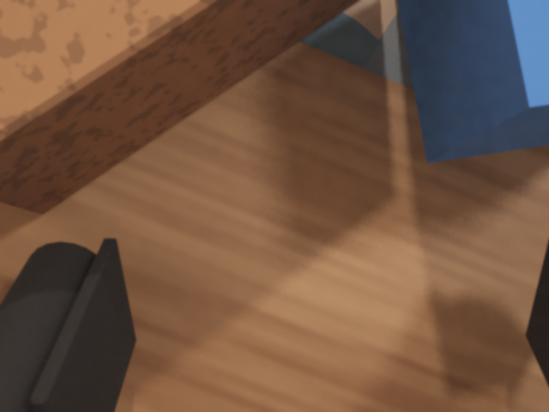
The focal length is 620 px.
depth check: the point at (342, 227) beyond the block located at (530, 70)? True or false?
true
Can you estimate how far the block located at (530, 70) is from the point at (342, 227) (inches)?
around 1.9 in
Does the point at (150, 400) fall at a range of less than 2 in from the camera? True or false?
false
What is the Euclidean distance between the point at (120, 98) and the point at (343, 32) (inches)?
around 2.1 in
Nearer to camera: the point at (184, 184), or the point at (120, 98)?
the point at (120, 98)
